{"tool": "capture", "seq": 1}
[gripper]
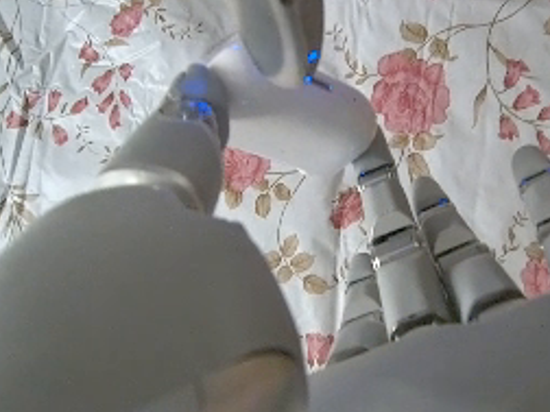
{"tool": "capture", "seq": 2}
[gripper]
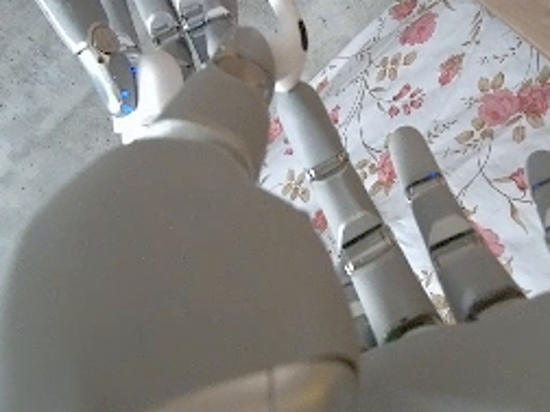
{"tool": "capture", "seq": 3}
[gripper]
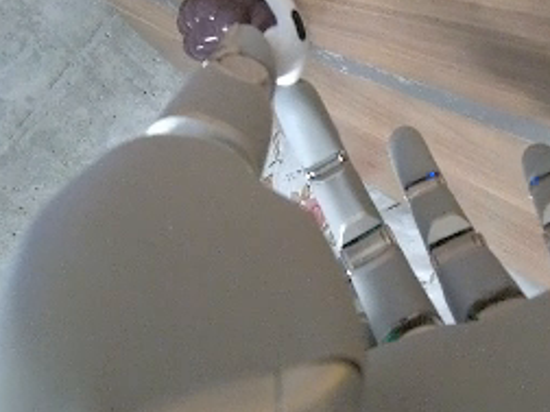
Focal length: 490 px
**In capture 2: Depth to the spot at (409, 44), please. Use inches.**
Close to 29.1 inches.

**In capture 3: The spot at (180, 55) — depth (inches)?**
It's 31.2 inches away.

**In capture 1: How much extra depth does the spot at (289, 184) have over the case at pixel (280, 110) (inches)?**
The spot at (289, 184) sits 13.9 inches further back.

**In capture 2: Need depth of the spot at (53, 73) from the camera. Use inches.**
Approximately 36.2 inches.

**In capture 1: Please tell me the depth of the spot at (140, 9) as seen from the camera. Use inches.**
21.8 inches, roughly.

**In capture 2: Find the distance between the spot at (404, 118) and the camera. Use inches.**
27.4 inches.

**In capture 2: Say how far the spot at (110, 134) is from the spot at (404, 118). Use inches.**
Close to 23.4 inches.

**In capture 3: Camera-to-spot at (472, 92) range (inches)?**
It's roughly 8.8 inches from the lens.

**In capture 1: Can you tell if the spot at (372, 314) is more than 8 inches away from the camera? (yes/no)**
No.

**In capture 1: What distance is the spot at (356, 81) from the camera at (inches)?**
I'd say 19.4 inches.

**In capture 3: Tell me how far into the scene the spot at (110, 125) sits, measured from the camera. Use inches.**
Maybe 37.4 inches.

